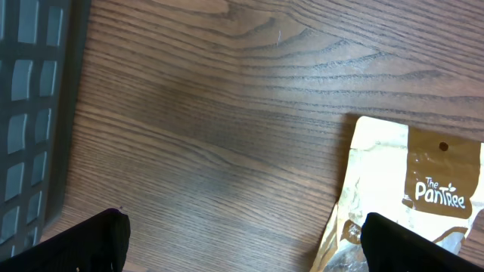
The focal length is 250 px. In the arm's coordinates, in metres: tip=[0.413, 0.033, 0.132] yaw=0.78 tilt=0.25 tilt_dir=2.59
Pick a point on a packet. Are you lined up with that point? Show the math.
Packet: pixel (414, 182)
Where the gripper would land: (251, 141)
Offset right in the image ≈ 0.130 m
Offset up in the image ≈ -0.021 m
Image right, in the arm's axes = (cos(yaw), sin(yaw)) = (cos(0.78), sin(0.78)) = (0.711, 0.703)
Image up, in the arm's axes = (-sin(yaw), cos(yaw)) = (-0.703, 0.711)
Move = offset right * image right + offset up * image up = 0.130 * (0.711, 0.703) + (-0.021) * (-0.703, 0.711) = (0.107, 0.076) m
Target = tip + move = (0.413, 0.033) + (0.107, 0.076) = (0.520, 0.109) m
Distance to move = sqrt(0.107^2 + 0.076^2) = 0.131 m
Lined up (within 0.02 m)? 0.131 >= 0.02, so no
